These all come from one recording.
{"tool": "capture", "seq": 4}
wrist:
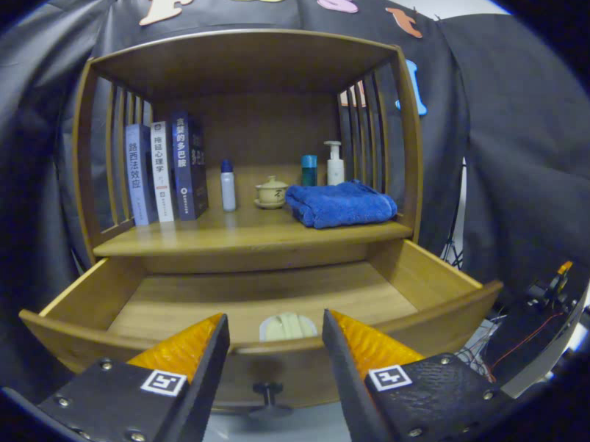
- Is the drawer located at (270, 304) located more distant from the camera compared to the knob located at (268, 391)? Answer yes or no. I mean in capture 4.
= yes
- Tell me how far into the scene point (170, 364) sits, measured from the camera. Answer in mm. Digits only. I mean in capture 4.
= 74
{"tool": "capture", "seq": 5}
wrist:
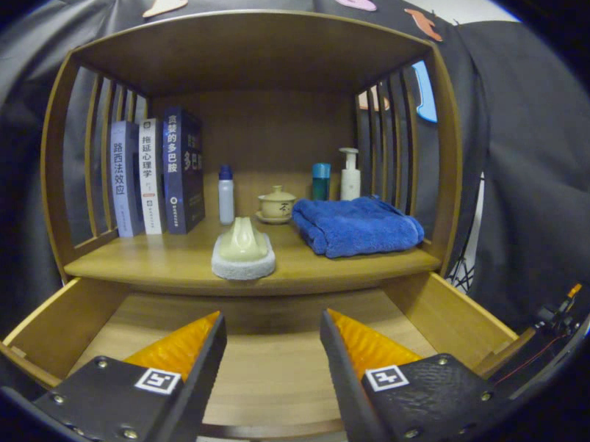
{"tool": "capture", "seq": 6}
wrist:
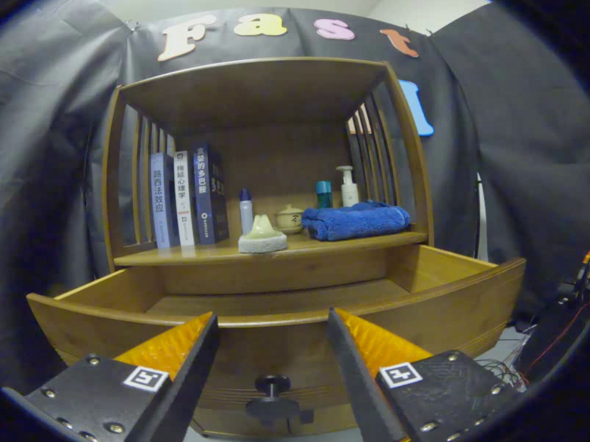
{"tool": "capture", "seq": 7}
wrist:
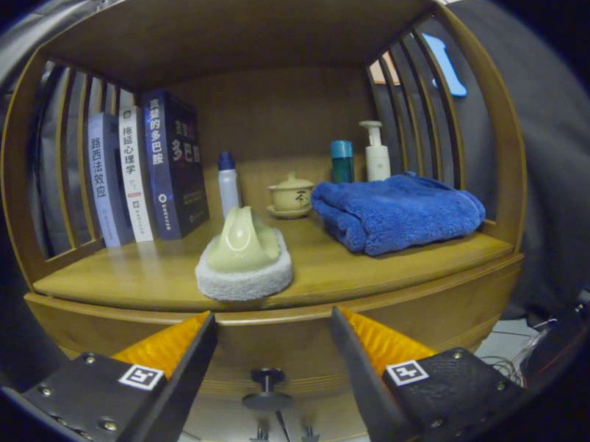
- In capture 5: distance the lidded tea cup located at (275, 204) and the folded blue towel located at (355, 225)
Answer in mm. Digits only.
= 212
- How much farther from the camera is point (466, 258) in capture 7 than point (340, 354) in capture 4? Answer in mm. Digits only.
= 85
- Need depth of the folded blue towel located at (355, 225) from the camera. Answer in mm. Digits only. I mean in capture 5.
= 322
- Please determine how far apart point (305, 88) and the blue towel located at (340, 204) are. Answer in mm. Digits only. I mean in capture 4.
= 431
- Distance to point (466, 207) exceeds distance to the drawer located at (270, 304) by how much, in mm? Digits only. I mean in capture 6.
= 450
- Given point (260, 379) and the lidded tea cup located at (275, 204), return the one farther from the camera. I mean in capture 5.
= lidded tea cup located at (275, 204)
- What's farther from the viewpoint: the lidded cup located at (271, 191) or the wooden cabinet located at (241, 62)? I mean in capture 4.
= lidded cup
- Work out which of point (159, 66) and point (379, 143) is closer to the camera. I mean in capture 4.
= point (159, 66)
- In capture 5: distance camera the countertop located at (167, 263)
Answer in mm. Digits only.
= 285
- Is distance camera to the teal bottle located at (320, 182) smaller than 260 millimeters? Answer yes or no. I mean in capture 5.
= no
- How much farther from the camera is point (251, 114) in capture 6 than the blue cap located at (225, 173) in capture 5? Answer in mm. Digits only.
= 104
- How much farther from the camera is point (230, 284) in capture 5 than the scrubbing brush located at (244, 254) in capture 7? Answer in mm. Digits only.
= 96
